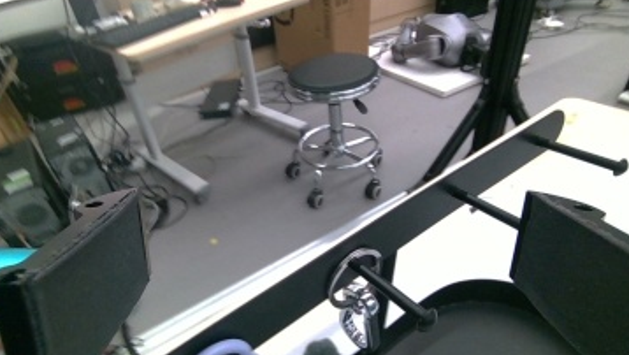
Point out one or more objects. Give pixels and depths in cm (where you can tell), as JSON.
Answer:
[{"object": "keyring", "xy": [357, 290]}, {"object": "rack", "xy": [412, 229], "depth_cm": 17.6}]

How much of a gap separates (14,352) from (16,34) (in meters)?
2.78

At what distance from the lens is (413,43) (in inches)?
93.25

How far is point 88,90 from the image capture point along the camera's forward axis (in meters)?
2.24

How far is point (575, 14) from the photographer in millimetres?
3107

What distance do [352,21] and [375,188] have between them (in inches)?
44.17

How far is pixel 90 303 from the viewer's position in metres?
0.07

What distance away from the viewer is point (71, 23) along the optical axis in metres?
1.32

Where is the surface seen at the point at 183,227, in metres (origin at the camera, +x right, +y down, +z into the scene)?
(-0.497, 0.190, 1.410)

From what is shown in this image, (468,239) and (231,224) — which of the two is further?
(231,224)

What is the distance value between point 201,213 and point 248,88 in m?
0.75

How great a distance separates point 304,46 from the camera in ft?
7.54

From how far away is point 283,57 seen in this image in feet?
8.17

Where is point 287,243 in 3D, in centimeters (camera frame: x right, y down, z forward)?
(-9.7, 22.9, 132.1)

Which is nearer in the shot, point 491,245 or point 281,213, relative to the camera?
point 491,245

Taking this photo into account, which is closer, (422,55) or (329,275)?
(329,275)

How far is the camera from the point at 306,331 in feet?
1.12

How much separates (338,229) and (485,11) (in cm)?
268.3
